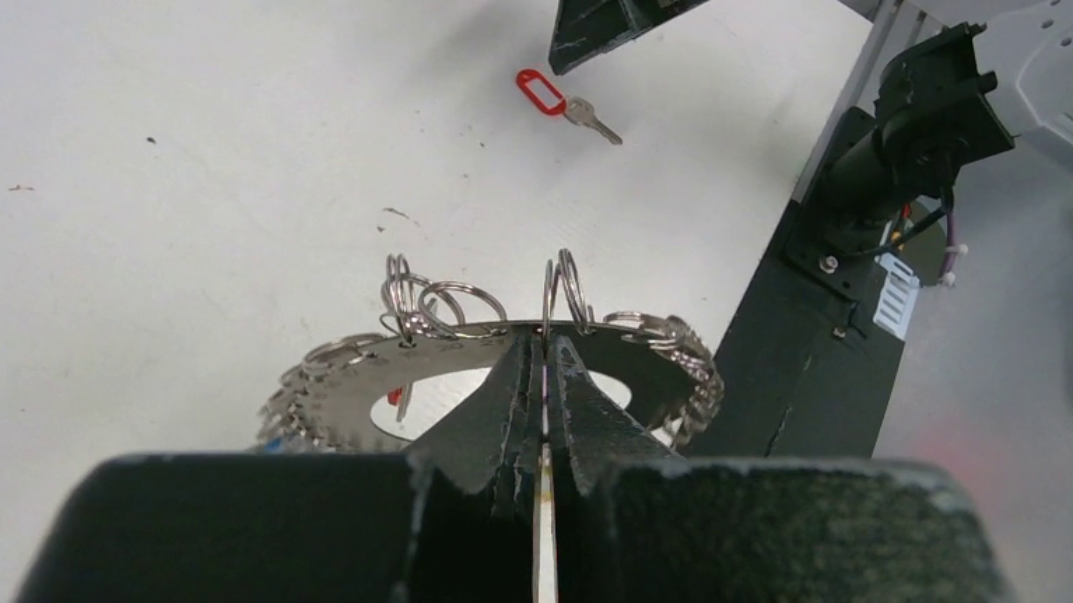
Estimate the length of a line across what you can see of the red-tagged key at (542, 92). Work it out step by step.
Physical size ≈ 4.9 cm
Edges: (521, 70), (562, 114)
Apparent size = sqrt((562 - 521)^2 + (114 - 70)^2) = 60 px
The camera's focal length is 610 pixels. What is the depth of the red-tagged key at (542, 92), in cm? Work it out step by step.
Distance = focal length * physical size / apparent size = 610 * 4.9 / 60 = 49.8 cm
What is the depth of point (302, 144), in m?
0.41
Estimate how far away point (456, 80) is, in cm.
46.2
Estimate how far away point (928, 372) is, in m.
0.46
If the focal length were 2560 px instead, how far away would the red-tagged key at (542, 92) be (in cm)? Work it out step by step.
Distance = focal length * physical size / apparent size = 2560 * 4.9 / 60 = 209.1 cm
